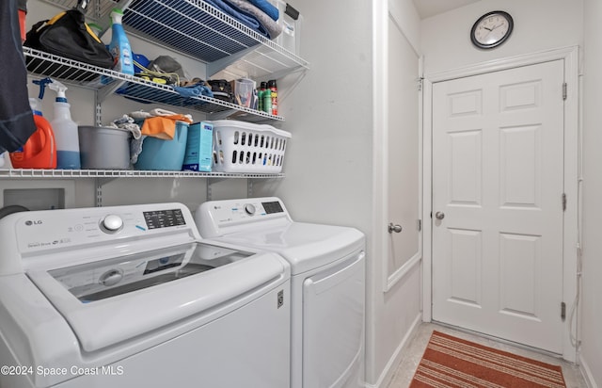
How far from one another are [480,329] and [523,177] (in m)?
1.28

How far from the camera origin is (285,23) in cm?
184

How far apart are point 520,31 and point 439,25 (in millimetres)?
604

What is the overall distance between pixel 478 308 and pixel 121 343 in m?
2.70

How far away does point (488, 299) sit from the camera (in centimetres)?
244

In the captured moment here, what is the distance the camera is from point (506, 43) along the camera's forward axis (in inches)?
91.4

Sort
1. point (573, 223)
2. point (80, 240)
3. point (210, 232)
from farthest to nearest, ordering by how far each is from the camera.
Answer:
1. point (573, 223)
2. point (210, 232)
3. point (80, 240)

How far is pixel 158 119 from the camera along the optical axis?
1.24m

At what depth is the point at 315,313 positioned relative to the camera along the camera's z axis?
1.18 m

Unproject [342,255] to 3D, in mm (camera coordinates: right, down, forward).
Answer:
(191, 280, 1366)

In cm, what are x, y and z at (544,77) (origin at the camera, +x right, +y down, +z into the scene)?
(177, -85, 219)

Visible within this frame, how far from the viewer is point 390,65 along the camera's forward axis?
6.34 feet

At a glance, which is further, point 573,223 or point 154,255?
point 573,223

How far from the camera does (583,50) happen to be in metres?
2.03

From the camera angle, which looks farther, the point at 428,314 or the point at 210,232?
the point at 428,314

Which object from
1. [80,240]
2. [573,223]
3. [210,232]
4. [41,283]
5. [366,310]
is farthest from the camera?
[573,223]

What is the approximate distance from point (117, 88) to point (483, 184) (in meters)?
2.57

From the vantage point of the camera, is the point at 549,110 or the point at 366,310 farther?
the point at 549,110

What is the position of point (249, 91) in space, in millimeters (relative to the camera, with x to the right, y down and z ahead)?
(-297, -592, 1740)

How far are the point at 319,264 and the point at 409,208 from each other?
1.41 metres

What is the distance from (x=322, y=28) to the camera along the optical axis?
6.09ft

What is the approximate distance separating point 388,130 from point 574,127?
135 centimetres

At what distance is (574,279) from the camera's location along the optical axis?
6.94ft
